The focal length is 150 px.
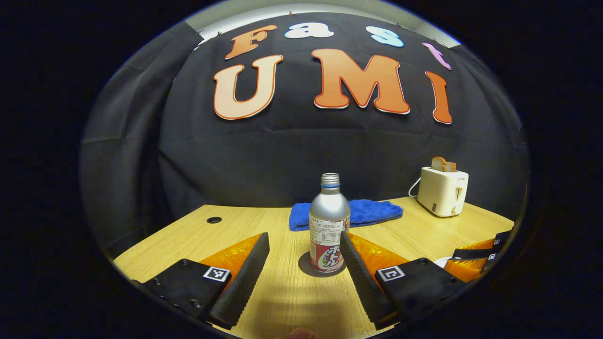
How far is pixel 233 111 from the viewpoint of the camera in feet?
1.54

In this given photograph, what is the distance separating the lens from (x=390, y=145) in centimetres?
50.1

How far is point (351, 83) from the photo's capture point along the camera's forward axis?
1.465 feet

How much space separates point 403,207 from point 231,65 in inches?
36.81

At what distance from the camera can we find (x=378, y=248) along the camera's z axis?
0.327 ft

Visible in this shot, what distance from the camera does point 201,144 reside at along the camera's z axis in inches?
19.61

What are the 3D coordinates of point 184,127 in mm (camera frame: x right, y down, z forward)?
(-525, -225, 501)

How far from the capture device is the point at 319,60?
430 mm

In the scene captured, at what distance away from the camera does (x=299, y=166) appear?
1.647 feet

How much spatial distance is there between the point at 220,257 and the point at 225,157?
482 millimetres

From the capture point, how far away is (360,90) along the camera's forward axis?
17.80 inches

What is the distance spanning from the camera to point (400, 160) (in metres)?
0.52

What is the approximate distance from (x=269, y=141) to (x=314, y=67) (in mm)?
367

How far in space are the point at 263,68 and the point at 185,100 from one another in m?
0.43

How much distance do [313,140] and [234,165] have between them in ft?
0.97

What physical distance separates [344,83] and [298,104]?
0.656ft

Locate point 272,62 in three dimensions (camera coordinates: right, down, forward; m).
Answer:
(-0.113, -0.475, 0.423)

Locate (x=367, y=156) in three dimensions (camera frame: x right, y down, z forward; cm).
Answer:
(23.5, -6.2, 50.1)
